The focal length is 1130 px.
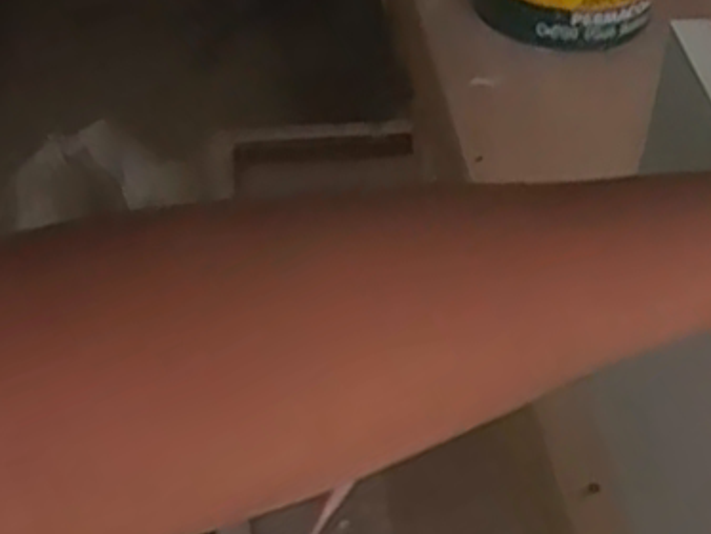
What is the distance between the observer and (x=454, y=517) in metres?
1.194

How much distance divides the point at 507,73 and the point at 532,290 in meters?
0.657

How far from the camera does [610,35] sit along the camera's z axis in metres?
0.949

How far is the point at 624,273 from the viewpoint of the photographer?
12.89 inches

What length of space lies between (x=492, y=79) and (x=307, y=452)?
68.5 centimetres

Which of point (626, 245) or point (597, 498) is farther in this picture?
point (597, 498)

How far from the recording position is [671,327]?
0.340m

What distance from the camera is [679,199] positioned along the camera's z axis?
345 millimetres

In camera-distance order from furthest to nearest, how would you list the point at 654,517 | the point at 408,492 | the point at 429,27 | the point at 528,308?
the point at 408,492, the point at 429,27, the point at 654,517, the point at 528,308

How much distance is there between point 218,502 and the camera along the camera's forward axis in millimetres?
296

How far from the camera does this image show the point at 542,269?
0.315 meters

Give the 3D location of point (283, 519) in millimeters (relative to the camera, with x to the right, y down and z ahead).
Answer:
(-74, 266, 1207)

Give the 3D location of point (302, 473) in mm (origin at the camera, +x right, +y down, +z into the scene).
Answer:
(-14, 55, 305)

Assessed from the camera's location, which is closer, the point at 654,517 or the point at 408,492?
the point at 654,517

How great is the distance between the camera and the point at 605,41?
0.950 metres

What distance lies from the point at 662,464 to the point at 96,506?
394 millimetres

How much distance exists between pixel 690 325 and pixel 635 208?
0.042 metres

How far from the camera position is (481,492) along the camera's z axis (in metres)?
1.201

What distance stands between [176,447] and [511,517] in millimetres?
952

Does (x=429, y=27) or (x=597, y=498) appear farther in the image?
(x=429, y=27)

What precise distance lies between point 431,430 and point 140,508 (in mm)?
83

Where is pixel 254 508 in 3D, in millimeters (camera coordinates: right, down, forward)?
(-27, 65, 311)

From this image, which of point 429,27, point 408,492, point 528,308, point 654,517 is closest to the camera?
point 528,308
